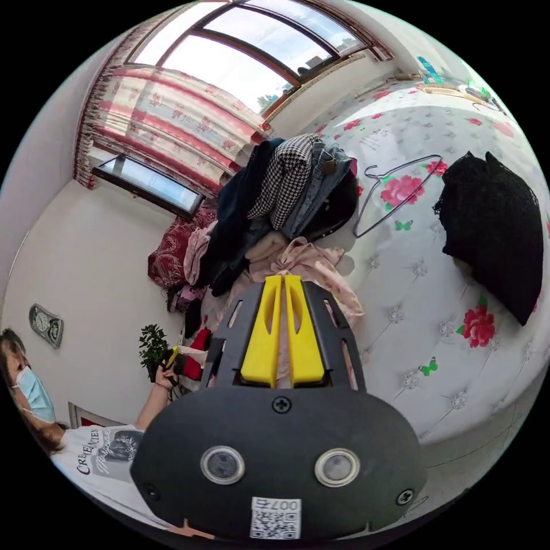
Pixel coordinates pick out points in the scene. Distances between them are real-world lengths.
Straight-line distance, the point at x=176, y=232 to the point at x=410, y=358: 1848mm.
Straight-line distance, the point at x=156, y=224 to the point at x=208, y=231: 1561mm.
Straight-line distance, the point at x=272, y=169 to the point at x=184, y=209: 1497mm.
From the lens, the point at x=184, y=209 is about 1452mm away.
